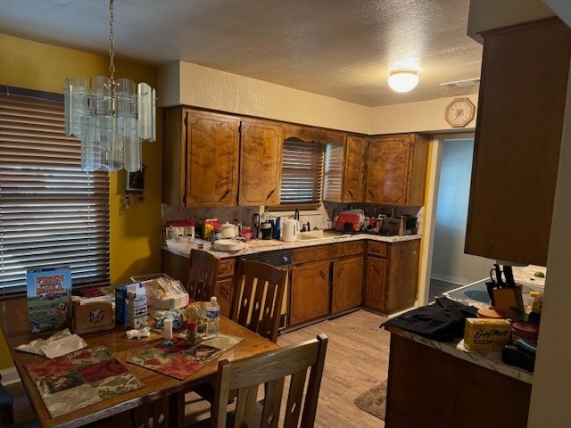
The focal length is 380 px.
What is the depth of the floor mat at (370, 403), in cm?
267.4
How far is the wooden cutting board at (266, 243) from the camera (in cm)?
366.2
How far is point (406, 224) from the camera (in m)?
4.516
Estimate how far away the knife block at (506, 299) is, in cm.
189.7
